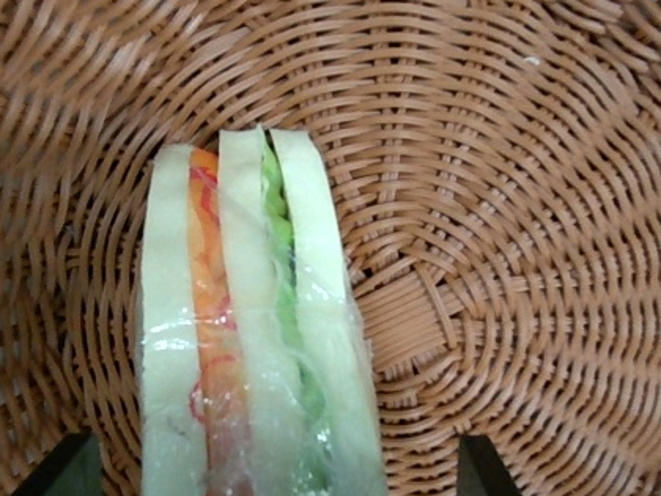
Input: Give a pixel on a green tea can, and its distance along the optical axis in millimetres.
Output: I don't see any green tea can in this image.
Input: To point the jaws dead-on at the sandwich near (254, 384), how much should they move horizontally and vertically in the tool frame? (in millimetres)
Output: 4 mm to the left, then 28 mm up.
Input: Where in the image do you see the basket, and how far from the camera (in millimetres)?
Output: (575, 180), 193 mm
